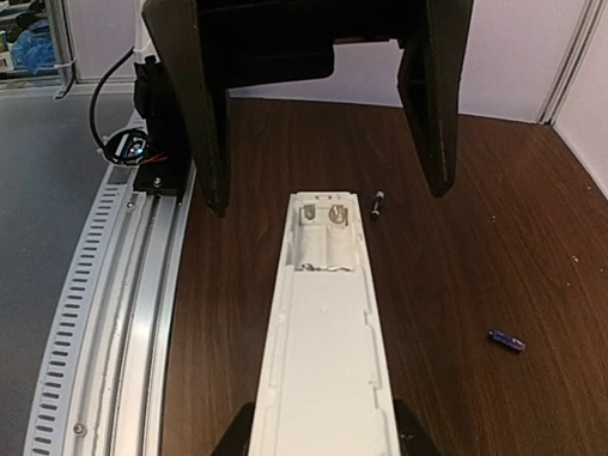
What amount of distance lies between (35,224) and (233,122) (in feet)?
1.100

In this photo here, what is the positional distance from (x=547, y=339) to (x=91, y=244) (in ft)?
1.767

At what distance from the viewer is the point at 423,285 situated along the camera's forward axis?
0.442 metres

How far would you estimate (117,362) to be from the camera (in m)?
0.342

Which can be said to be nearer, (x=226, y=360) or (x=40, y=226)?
(x=226, y=360)

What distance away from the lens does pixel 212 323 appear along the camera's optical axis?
38.6cm

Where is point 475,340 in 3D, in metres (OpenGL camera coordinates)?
(0.182, -0.122, -0.397)

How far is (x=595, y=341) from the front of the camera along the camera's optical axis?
1.309ft

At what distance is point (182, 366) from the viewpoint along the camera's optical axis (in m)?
0.352

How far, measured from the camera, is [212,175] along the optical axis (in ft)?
0.413

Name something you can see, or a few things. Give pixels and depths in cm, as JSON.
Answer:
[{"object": "dark battery", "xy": [378, 207], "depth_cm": 51.6}, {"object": "bluish-purple battery", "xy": [508, 340], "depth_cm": 39.1}]

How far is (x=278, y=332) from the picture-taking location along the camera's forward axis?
95 millimetres

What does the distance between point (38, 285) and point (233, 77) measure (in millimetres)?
359

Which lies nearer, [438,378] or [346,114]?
[438,378]

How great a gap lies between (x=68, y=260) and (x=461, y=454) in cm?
45.3

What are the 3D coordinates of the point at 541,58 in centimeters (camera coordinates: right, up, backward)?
(49.7, 34.9, -69.4)

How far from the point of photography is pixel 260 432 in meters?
0.069

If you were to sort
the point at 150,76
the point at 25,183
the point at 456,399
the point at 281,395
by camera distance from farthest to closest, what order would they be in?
the point at 25,183, the point at 150,76, the point at 456,399, the point at 281,395
